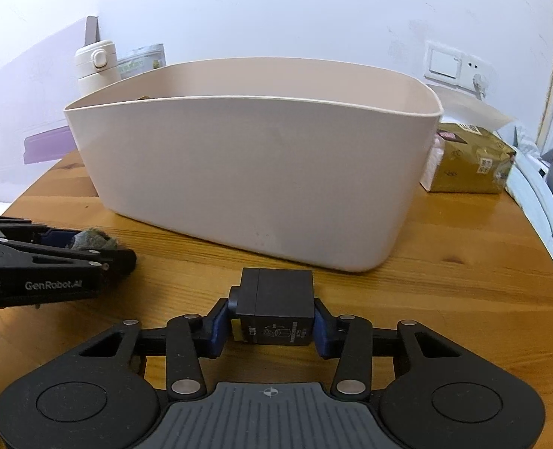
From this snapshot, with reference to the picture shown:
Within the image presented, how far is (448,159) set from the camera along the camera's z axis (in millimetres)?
243

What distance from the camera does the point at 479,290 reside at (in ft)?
0.563

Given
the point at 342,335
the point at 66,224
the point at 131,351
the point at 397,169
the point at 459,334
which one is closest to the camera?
the point at 131,351

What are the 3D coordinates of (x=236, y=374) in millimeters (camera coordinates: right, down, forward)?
(-22, 81, 135)

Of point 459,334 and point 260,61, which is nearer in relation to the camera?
point 459,334

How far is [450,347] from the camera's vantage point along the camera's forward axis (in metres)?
0.066

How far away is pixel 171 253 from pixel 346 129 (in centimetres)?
15.8

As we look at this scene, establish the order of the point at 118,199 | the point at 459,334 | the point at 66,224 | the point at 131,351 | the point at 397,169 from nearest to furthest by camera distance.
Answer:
1. the point at 131,351
2. the point at 397,169
3. the point at 459,334
4. the point at 118,199
5. the point at 66,224

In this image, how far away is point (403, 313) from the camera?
162 millimetres

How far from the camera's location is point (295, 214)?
0.152m

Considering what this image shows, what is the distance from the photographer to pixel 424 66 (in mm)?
470

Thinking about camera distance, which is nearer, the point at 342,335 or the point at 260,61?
the point at 342,335

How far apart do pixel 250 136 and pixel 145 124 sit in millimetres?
65

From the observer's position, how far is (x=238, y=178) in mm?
146

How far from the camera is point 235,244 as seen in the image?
7.45 inches

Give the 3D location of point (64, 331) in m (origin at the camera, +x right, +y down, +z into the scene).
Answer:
(-0.150, 0.073, 0.145)

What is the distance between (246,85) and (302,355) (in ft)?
0.953

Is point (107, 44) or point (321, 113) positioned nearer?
point (321, 113)

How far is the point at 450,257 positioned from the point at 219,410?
22.0 cm

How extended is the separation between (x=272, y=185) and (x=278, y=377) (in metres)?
0.101

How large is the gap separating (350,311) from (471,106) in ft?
0.893

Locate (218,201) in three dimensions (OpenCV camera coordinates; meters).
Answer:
(-0.034, -0.014, 0.164)

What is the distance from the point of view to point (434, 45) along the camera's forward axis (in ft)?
1.416
